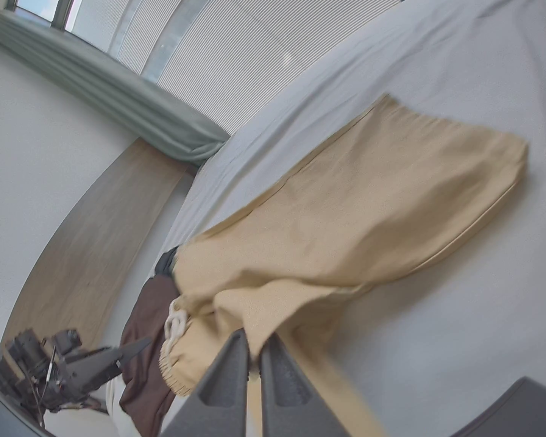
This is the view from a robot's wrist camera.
* **closest between the spot at pixel (x=194, y=50) and the spot at pixel (x=136, y=155):** spot at pixel (x=194, y=50)
* **range to the spot at pixel (x=330, y=85) (mm):** 446
* **range offset the spot at pixel (x=251, y=228) behind the spot at pixel (x=343, y=318) (mm):** 184
* **larger camera distance the spot at pixel (x=293, y=136) or the spot at pixel (x=166, y=306):** spot at pixel (x=293, y=136)
* **Distance (the spot at pixel (x=194, y=50), the spot at pixel (x=293, y=136)) (mm):** 978
* **the spot at pixel (x=343, y=318)–the spot at pixel (x=251, y=228) distance (mm):** 215
